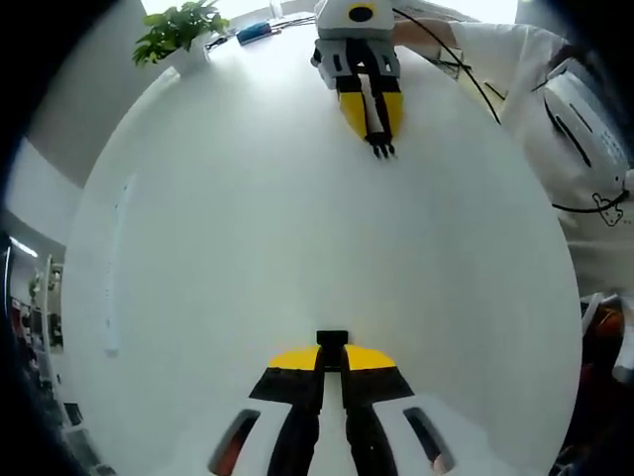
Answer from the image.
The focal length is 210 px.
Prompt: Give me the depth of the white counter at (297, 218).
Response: Maybe 16.9 cm.

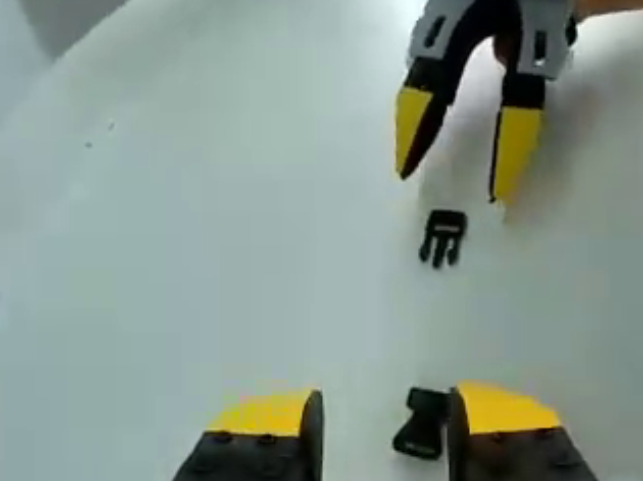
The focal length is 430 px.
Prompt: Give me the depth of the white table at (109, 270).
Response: Maybe 29.7 cm.

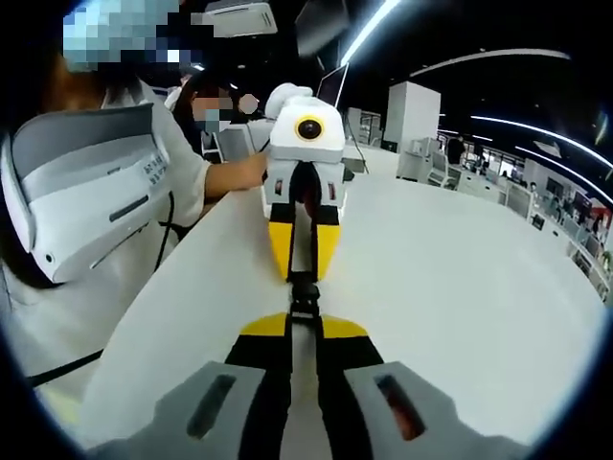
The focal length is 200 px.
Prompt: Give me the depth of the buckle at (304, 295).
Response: Maybe 14.6 cm.

